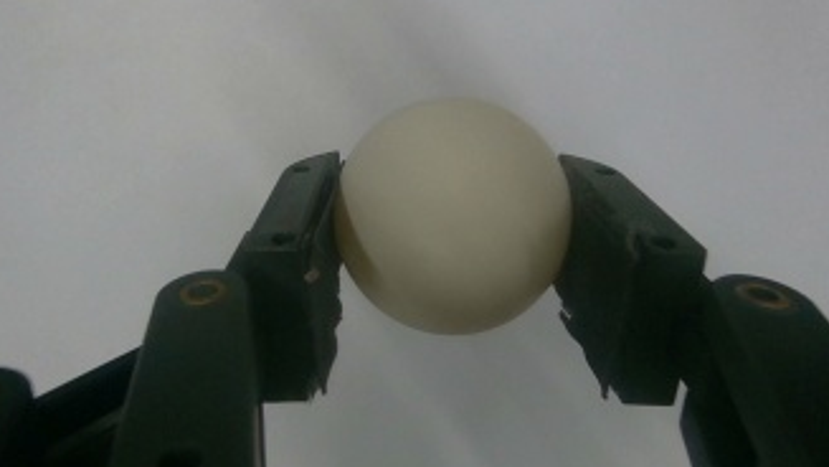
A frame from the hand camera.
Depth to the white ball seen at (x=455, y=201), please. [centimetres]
8.3
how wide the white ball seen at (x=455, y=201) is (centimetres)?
3.8
